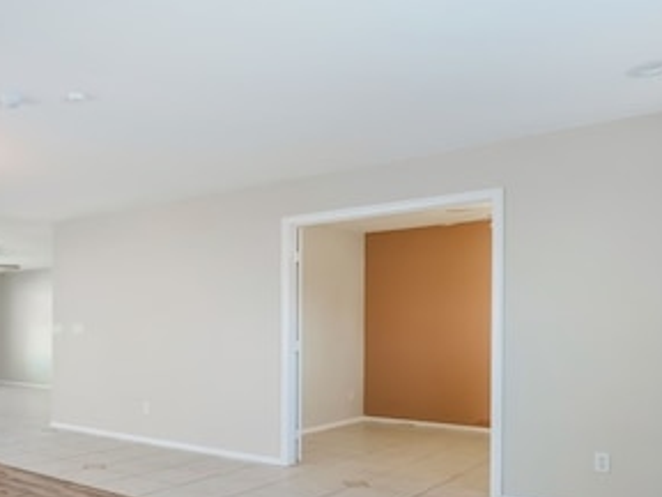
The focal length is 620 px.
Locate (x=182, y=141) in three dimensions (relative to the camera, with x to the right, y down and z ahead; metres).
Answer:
(-1.09, -0.77, 4.49)

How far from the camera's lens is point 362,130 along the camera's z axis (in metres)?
4.55

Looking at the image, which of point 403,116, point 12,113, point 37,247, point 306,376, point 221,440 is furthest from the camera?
point 37,247

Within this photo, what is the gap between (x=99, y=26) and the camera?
2746mm

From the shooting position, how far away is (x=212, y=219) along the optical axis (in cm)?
626

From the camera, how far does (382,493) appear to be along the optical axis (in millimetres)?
4757

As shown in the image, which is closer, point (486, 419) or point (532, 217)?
point (532, 217)

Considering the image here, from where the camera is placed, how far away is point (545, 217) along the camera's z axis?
490cm

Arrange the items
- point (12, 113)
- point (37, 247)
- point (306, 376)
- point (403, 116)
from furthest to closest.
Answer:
point (37, 247)
point (306, 376)
point (403, 116)
point (12, 113)

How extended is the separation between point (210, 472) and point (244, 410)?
836mm

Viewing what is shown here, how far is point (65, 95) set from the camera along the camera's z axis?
11.3 ft

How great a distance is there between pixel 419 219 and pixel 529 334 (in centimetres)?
298

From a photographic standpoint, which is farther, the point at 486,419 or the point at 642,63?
the point at 486,419

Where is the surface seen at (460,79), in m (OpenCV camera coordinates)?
(0.63, -0.88, 3.77)

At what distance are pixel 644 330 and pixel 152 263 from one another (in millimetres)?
4359

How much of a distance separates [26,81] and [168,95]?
2.64ft

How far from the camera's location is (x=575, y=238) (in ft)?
15.7

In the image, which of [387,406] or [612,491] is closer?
[612,491]

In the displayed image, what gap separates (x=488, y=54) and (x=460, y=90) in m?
0.47

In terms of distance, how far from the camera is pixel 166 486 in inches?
179

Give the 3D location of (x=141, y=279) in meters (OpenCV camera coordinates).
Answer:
(-2.10, 0.32, 6.60)

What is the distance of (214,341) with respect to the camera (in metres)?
6.07

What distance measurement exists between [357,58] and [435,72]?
475mm
